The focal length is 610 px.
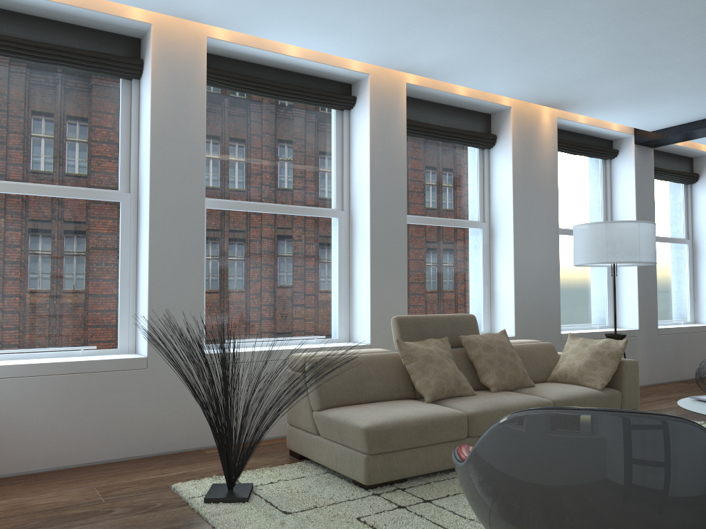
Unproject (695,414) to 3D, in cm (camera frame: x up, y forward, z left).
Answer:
(-137, 557, -312)

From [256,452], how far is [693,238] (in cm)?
711

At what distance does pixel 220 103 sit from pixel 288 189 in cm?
89

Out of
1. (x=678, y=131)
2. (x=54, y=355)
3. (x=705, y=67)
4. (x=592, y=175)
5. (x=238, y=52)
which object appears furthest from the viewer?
(x=592, y=175)

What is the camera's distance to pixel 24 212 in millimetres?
4111

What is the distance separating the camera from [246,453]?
132 inches

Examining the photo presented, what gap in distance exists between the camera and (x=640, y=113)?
6457 millimetres

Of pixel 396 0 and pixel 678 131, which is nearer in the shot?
pixel 396 0

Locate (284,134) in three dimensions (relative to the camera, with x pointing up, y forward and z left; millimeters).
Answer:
(1112, 5230, 587)

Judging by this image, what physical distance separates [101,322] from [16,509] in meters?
1.47

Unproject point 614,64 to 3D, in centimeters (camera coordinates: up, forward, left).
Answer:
(166, 505, -216)

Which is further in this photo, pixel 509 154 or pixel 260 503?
pixel 509 154

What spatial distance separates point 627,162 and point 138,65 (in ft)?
18.8

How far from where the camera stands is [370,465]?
3.37m

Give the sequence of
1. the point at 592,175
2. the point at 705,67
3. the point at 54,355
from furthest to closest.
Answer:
the point at 592,175
the point at 705,67
the point at 54,355

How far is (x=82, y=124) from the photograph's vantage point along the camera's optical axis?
14.3ft

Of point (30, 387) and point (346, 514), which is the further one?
point (30, 387)

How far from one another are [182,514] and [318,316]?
243 cm

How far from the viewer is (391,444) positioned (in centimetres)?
344

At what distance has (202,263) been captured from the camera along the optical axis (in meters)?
4.41

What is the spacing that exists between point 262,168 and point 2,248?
6.61 feet

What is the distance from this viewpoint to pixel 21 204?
13.5 feet

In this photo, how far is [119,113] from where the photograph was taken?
450 cm
